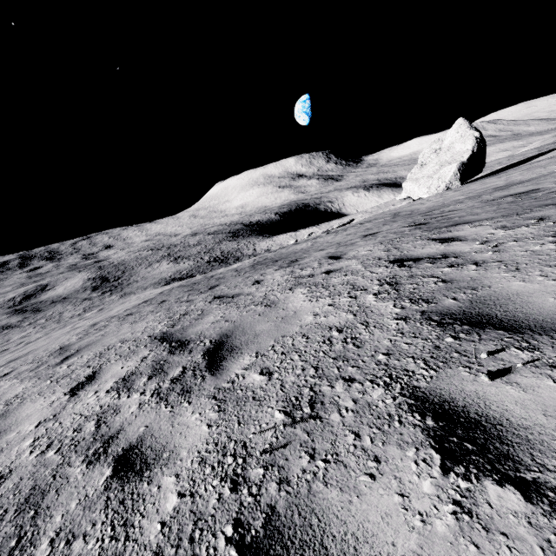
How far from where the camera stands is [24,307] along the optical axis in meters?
60.7

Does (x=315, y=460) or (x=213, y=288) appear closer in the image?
(x=315, y=460)

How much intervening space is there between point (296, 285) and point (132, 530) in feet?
13.4

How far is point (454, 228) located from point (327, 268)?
2493 mm

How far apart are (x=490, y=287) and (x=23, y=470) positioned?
4.30 m

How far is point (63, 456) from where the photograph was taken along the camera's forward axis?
217 centimetres

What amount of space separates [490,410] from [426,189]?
87.7 ft

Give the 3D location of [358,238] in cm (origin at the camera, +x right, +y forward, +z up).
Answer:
(290, 1002, 142)

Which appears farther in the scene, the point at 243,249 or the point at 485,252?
the point at 243,249

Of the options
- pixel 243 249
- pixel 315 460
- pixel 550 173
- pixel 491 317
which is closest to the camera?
pixel 315 460

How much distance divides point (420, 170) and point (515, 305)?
28.8 metres

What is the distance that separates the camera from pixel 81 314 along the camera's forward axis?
39250 mm

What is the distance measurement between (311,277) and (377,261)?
1.24 m

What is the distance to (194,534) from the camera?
126 cm

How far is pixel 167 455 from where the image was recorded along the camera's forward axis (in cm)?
181

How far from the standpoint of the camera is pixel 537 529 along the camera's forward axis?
0.95 m

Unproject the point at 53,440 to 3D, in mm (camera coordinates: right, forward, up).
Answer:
(-1993, 2467, -1438)

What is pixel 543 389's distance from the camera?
4.77ft

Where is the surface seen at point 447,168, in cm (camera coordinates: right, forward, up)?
(1418, 2320, 917)

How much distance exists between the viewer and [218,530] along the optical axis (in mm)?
1247

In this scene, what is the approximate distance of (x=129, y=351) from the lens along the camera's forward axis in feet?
14.2

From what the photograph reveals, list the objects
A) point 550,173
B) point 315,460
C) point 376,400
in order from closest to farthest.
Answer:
point 315,460, point 376,400, point 550,173

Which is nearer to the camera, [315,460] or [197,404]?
[315,460]
